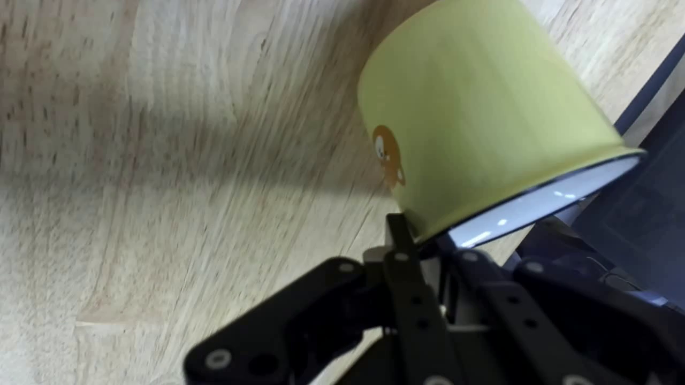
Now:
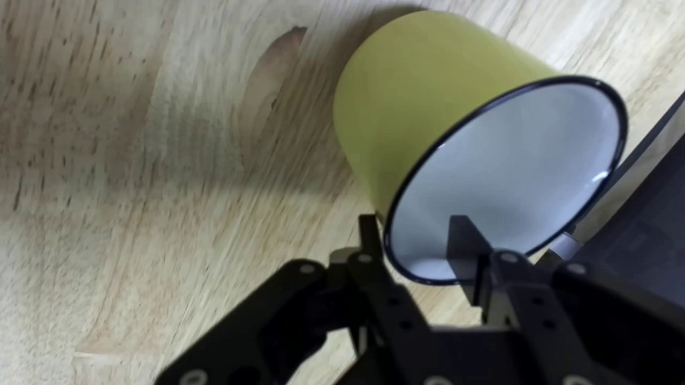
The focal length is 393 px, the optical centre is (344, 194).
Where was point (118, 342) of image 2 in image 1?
[119, 310]
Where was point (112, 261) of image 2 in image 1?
[105, 223]
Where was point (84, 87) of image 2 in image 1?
[59, 28]
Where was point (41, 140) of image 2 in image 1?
[18, 89]
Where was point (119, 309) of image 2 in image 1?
[117, 274]
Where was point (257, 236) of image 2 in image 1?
[254, 192]
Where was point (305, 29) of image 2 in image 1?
out of view
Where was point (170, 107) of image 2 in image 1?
[154, 50]
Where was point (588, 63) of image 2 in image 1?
out of view
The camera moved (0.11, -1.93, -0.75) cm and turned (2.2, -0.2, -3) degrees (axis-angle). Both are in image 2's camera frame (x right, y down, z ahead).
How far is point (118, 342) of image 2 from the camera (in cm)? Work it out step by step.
Match in image 1: (119, 310)
Lens distortion: small
With the camera's turn undone = (119, 310) rotated by (-2.2, 0.2, 3) degrees = (112, 314)
Shift in y = 314 − 342 = -28 px
Pixels from centre = 314 − 194 = 120 px
Depth = (focal length × move down − pixels from centre × move ahead) ÷ shift = (393 × (-1.93) − 120 × (-0.75)) ÷ (-28) = (-758.49 − (-90)) ÷ (-28) = -668.49 ÷ (-28) = 23.9 cm
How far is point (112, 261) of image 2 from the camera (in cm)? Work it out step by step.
Match in image 1: (105, 223)
Lens distortion: small
With the camera's turn undone = (105, 223) rotated by (-2.2, 0.2, 3) degrees = (105, 226)
Shift in y = 226 − 261 = -35 px
Pixels from centre = 226 − 194 = 32 px
Depth = (focal length × move down − pixels from centre × move ahead) ÷ shift = (393 × (-1.93) − 32 × (-0.75)) ÷ (-35) = (-758.49 − (-24)) ÷ (-35) = -734.49 ÷ (-35) = 21.0 cm
